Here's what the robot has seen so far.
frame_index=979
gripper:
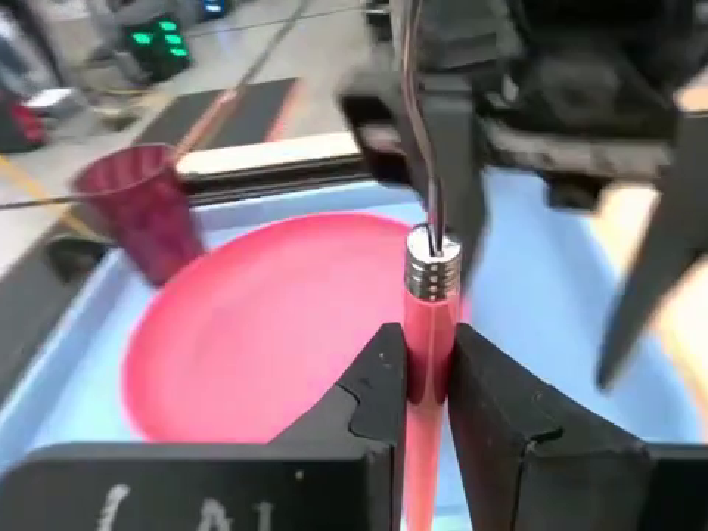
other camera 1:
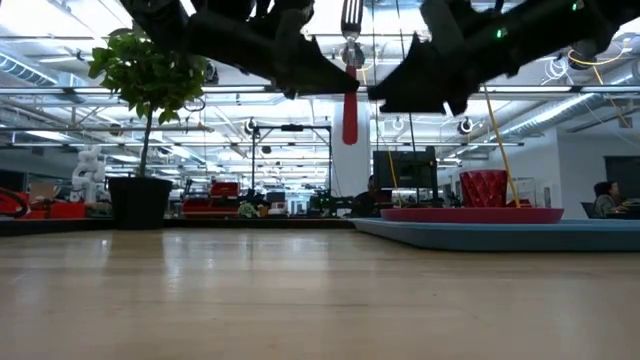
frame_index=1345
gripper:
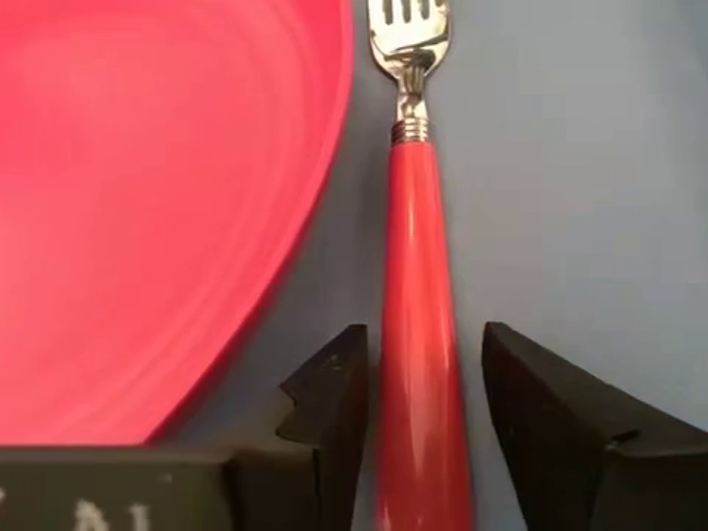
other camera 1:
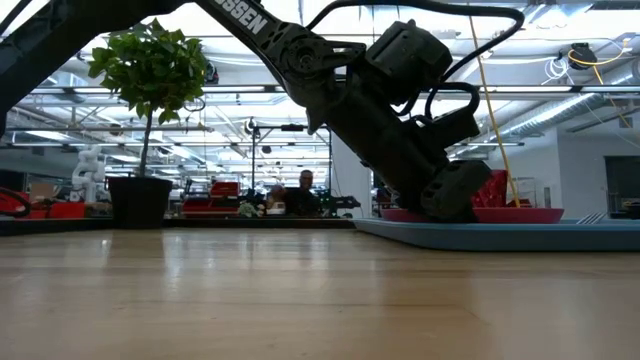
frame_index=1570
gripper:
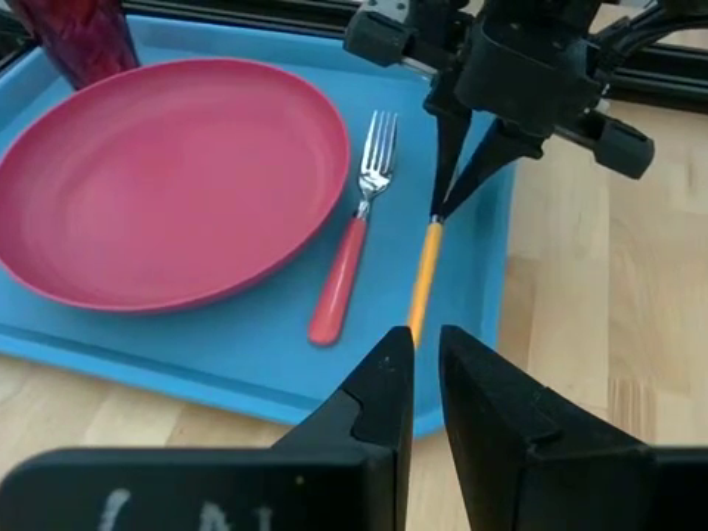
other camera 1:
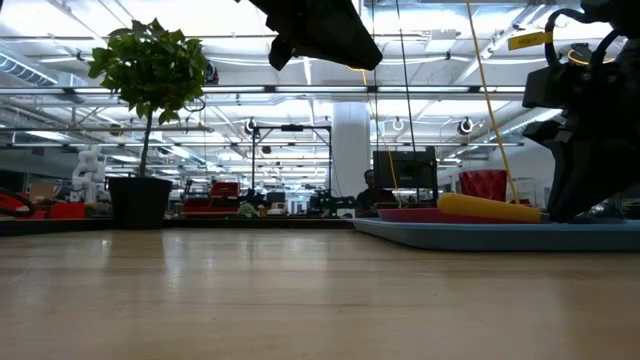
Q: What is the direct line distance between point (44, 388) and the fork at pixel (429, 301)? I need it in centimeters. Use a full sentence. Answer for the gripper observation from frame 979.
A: Going straight from point (44, 388) to the fork at pixel (429, 301) covers 39.2 cm.
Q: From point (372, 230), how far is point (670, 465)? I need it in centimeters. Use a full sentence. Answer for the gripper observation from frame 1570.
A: The distance separating point (372, 230) and point (670, 465) is roughly 31.6 cm.
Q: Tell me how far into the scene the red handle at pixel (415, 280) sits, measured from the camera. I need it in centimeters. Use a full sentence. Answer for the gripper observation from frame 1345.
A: The red handle at pixel (415, 280) lies at roughly 10.2 cm from the camera.
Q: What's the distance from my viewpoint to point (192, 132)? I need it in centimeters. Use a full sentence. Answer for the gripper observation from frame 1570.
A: Looking through the camera, point (192, 132) is about 40.8 cm away.
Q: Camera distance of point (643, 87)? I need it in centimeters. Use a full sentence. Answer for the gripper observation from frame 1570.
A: The distance between the camera and point (643, 87) comes out to 41.1 cm.
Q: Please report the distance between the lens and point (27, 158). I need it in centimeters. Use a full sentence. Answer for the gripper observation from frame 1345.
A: The distance between the camera and point (27, 158) comes out to 15.1 cm.
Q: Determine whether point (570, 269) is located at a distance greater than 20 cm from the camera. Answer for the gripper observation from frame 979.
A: Yes
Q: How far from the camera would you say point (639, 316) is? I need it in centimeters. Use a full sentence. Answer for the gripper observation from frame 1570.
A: The estimated depth of point (639, 316) from the camera is 29.7 cm.
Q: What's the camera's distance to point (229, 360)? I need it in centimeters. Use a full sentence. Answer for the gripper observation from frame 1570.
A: Point (229, 360) appears at a camera distance of 29.3 cm.
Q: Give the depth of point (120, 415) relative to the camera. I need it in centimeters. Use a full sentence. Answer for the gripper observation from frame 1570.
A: Point (120, 415) has a depth from the camera of 28.0 cm.
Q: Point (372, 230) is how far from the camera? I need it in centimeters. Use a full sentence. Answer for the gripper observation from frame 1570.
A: As far as I can tell, point (372, 230) is 34.7 cm from the camera.
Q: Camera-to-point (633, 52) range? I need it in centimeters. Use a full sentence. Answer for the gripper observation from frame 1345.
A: Along the camera's viewing axis, point (633, 52) is 12.2 cm out.
